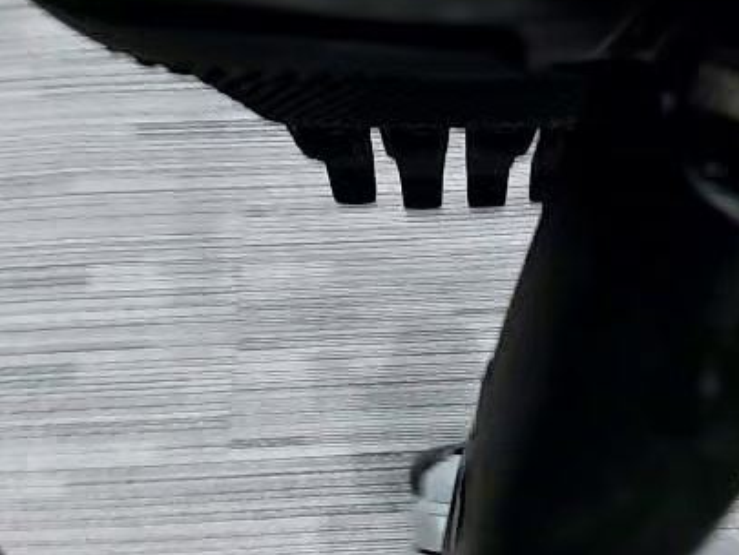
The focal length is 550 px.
Depth of point (249, 174) from the viewer?
(A) 74.5 cm (B) 41.9 cm
Answer: A
Depth of point (391, 448) from the viewer?
(A) 61.1 cm (B) 6.0 cm (C) 13.0 cm (D) 28.2 cm
Answer: A
Depth of point (17, 278) from the viewer?
(A) 74.2 cm (B) 19.9 cm (C) 143.1 cm (D) 38.4 cm
Answer: A
Depth of point (163, 282) from the viewer?
(A) 71.4 cm (B) 107.6 cm
Answer: A
Depth of point (482, 241) from the viewer?
(A) 40.9 cm (B) 25.2 cm (C) 66.5 cm
Answer: C
